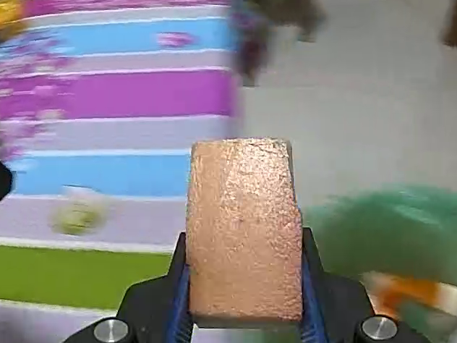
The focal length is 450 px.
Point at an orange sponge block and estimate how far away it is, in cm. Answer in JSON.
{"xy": [244, 224], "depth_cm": 10.9}
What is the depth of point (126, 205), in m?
0.301
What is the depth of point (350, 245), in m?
0.313
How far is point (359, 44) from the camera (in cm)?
196.3
